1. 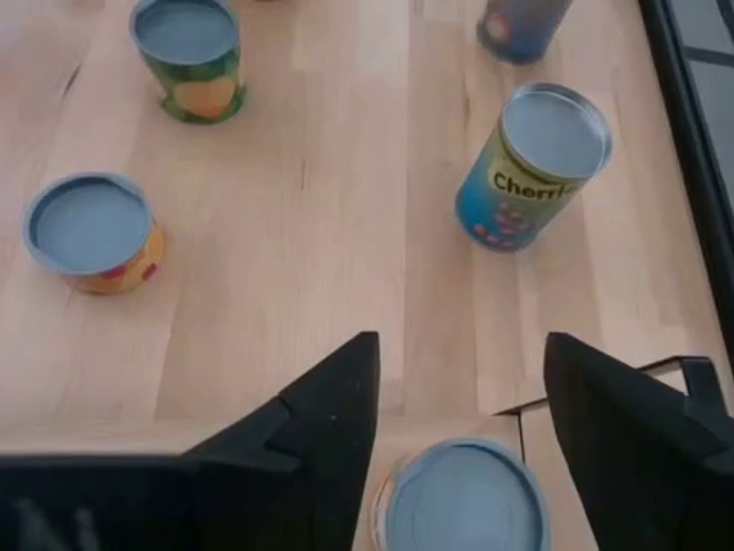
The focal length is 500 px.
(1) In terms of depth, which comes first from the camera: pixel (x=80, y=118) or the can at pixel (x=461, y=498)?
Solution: The can at pixel (x=461, y=498) sits closer.
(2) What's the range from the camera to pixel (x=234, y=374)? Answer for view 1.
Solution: I'd say 29.7 centimetres.
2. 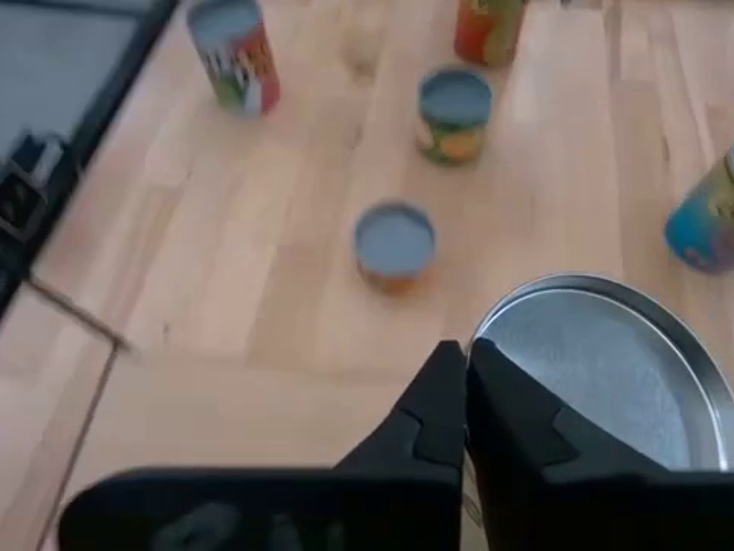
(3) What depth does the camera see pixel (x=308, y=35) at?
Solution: Close to 53.2 centimetres.
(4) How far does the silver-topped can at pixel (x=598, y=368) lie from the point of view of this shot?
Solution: About 11.8 centimetres.
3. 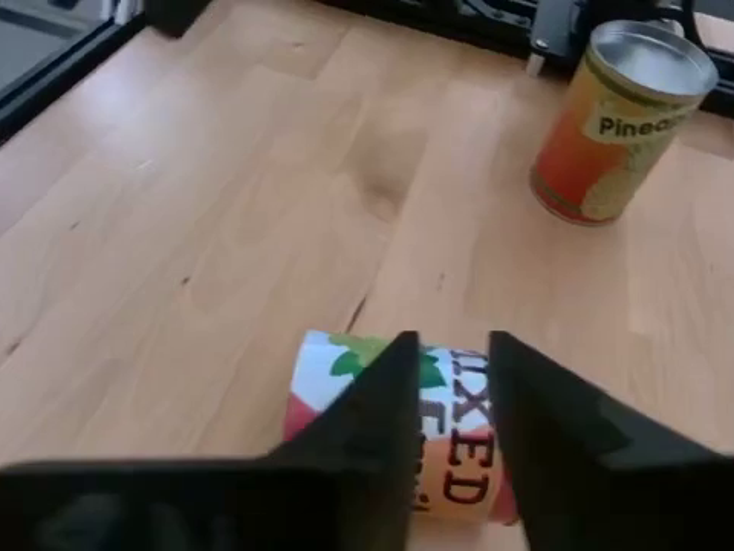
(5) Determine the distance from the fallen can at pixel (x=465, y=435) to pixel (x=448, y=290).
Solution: Looks like 11.9 centimetres.
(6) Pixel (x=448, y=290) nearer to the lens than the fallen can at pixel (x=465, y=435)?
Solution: No.
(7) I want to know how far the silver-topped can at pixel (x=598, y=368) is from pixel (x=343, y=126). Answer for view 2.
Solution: Close to 39.5 centimetres.
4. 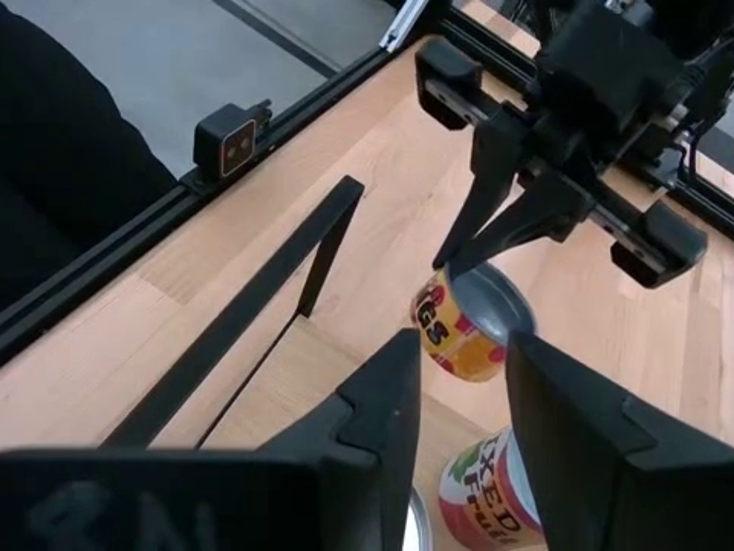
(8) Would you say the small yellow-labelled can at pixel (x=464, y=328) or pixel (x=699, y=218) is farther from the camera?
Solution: Looks like pixel (x=699, y=218).
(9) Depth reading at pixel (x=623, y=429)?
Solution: Pixel (x=623, y=429) sits about 6.1 centimetres away.
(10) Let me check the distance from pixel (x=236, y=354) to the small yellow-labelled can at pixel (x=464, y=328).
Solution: Looks like 17.9 centimetres.
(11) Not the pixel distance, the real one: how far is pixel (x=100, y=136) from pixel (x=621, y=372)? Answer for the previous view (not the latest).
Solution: Just about 33.5 centimetres.
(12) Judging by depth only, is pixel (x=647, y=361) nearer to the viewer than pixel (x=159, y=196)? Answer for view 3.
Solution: Yes.
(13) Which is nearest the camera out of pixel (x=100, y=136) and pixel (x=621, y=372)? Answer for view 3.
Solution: It's pixel (x=621, y=372).
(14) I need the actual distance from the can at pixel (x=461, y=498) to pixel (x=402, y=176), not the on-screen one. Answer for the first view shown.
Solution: They're about 23.7 centimetres apart.
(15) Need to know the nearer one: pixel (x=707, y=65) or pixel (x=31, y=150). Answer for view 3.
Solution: Pixel (x=707, y=65) sits closer.
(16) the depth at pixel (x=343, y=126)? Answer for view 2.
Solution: Roughly 46.9 centimetres.
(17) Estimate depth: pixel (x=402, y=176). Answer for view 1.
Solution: About 36.6 centimetres.
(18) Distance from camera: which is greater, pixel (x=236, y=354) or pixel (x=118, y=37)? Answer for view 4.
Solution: Pixel (x=118, y=37), I'd say.
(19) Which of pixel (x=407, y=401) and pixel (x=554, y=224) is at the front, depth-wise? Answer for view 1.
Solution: Pixel (x=407, y=401) is closer.
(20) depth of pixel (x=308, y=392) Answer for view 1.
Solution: 7.5 centimetres, roughly.
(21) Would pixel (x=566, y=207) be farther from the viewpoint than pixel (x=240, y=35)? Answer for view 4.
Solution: No.
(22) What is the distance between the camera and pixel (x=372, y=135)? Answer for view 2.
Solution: It's about 46.2 centimetres away.
